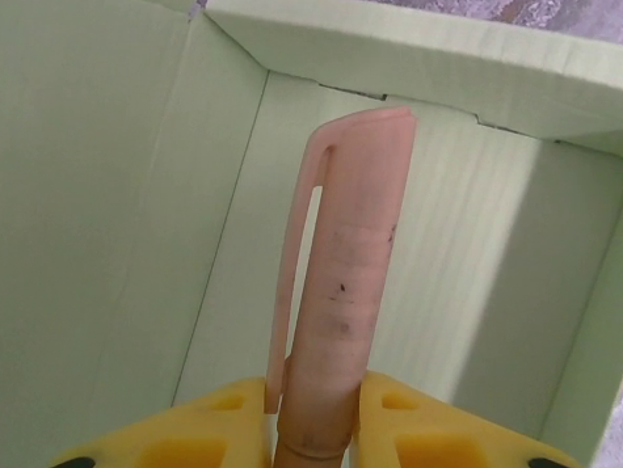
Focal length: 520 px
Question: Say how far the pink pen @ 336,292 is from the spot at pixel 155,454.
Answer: 3.4 centimeters

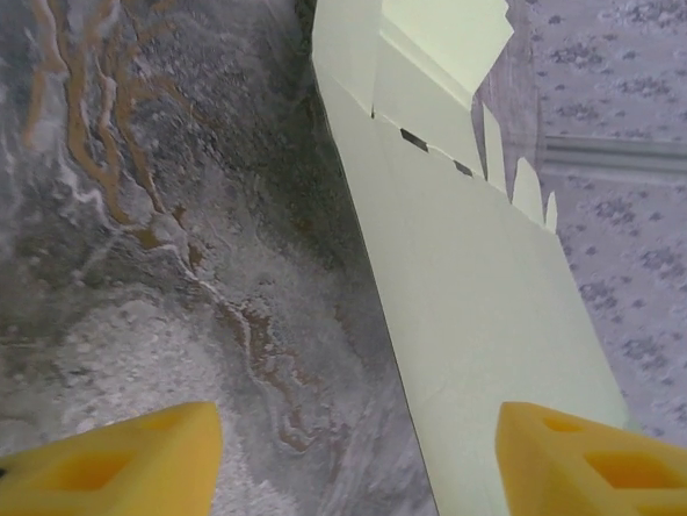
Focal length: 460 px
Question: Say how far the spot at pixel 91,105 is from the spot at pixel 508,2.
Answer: 32.5 centimeters

